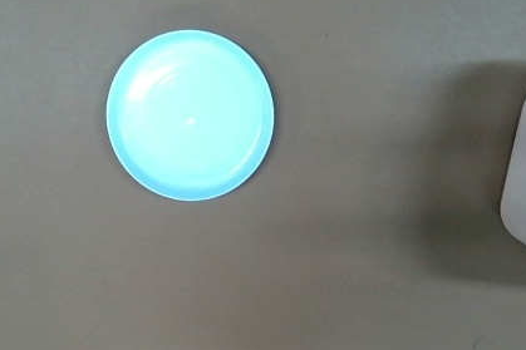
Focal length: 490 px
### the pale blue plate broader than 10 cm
Yes.

